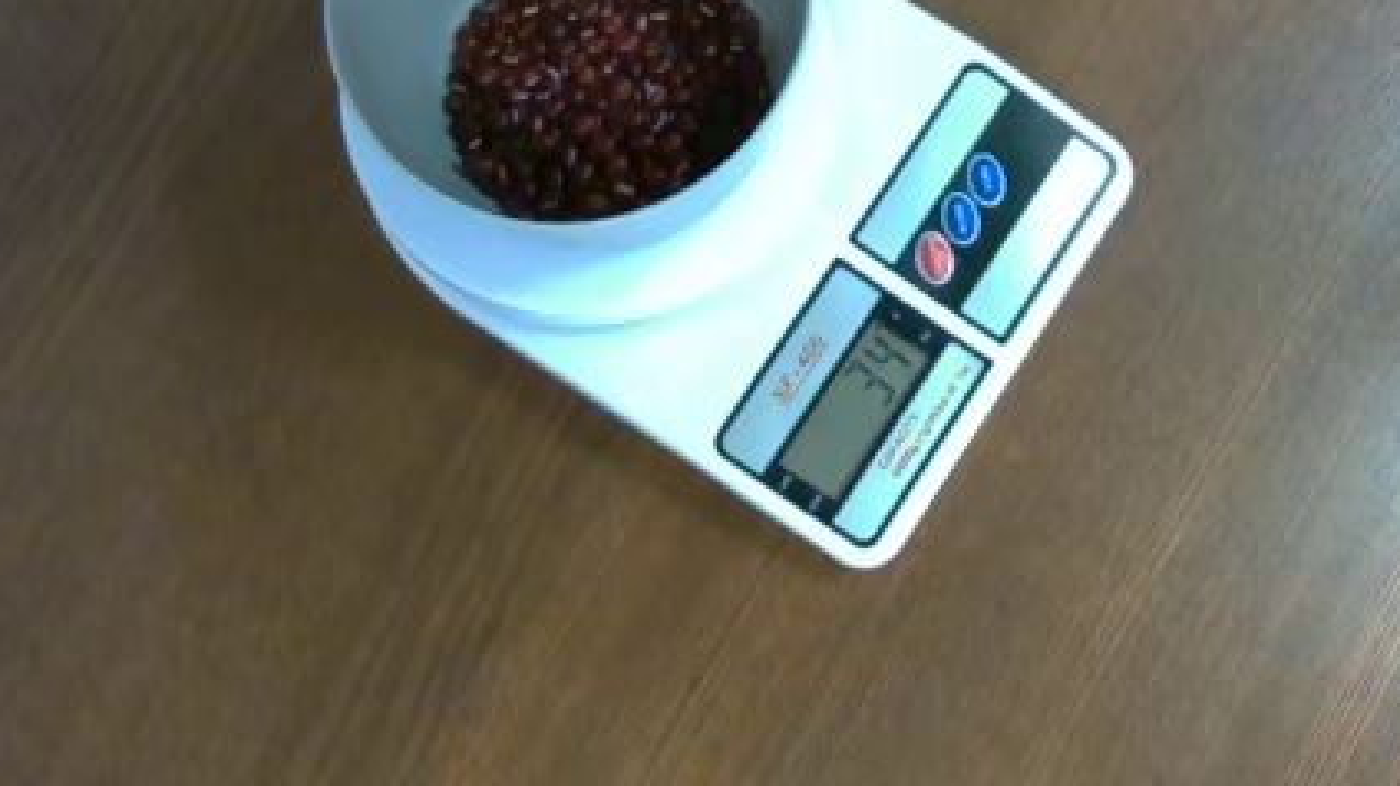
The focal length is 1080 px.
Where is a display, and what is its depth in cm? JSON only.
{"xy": [883, 368], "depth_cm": 31.6}
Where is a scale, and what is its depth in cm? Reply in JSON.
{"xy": [810, 351], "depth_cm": 31.4}
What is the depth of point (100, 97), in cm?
35.1
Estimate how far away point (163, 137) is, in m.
0.349
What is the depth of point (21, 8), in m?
0.355
